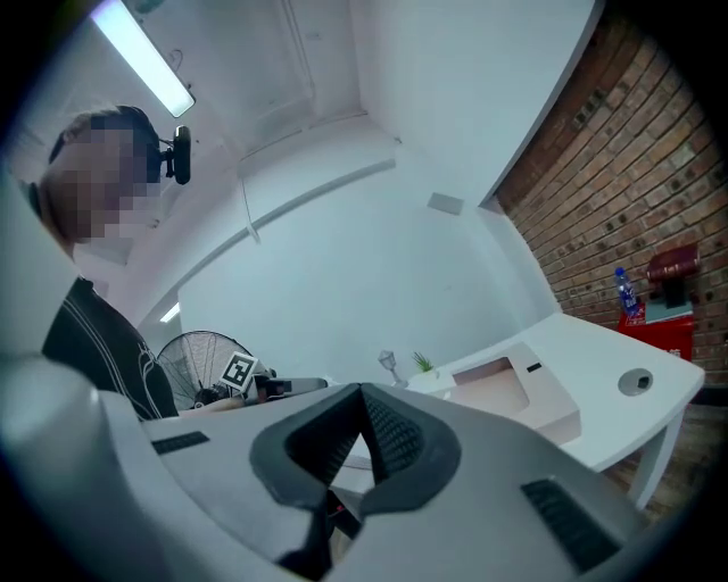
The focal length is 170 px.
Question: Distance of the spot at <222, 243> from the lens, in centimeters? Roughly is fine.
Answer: About 110 centimeters.

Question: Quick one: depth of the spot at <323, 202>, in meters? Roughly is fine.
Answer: About 1.15 meters from the camera.

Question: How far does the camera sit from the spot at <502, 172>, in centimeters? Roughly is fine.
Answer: I'd say 62 centimeters.

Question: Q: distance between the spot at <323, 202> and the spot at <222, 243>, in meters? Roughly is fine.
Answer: I'd say 0.87 meters.

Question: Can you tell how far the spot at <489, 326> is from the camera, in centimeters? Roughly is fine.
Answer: 89 centimeters or so.

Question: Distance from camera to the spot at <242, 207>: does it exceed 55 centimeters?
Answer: yes

